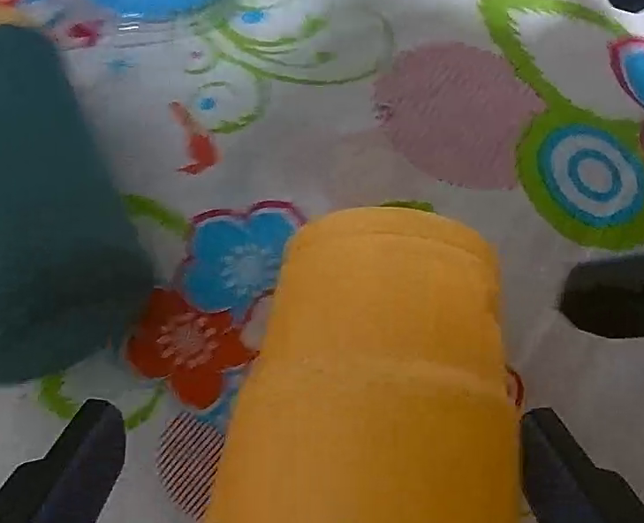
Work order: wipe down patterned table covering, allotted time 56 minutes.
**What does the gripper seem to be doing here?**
It seems to be grasping or positioning itself around a yellow-orange, cup-like object.

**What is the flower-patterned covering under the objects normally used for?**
It is normally used to protect and decorate a table.

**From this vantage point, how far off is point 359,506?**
Roughly 77 mm from the viewpoint.

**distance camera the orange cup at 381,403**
It's roughly 86 mm from the lens.

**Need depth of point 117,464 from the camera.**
About 106 mm.

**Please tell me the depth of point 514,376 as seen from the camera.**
It's about 147 mm away.

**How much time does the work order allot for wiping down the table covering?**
The work order allots 56 minutes.

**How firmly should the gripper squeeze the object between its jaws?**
Gently, just enough to hold it

